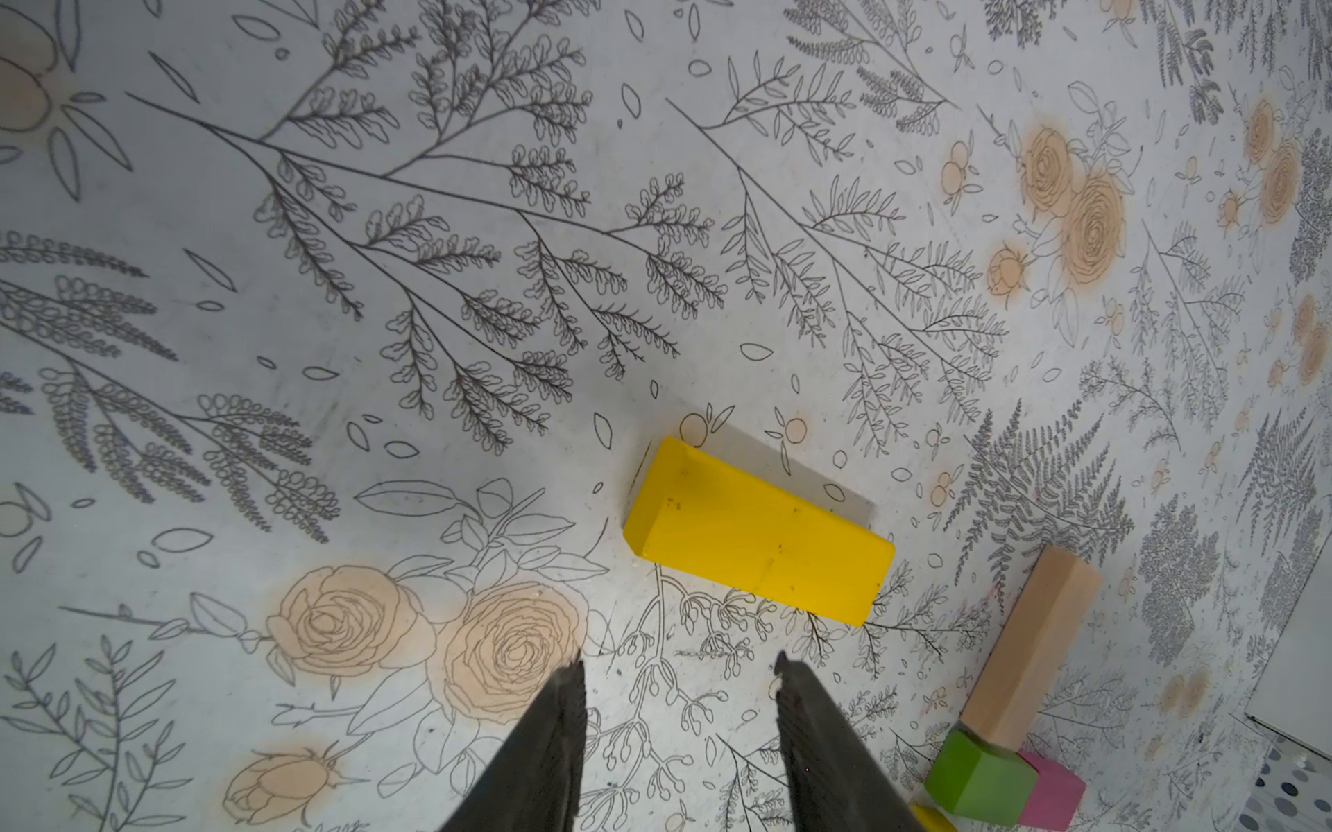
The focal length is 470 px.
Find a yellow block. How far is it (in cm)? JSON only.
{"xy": [714, 524], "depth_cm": 12.6}
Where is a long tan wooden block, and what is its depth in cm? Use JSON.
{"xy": [1038, 636], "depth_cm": 20.9}
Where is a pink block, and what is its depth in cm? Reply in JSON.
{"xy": [1061, 795], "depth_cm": 24.9}
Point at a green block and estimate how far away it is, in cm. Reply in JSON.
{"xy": [982, 781], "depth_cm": 21.1}
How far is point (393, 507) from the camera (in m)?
0.11
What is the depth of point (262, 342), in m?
0.09
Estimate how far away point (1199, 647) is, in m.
0.33
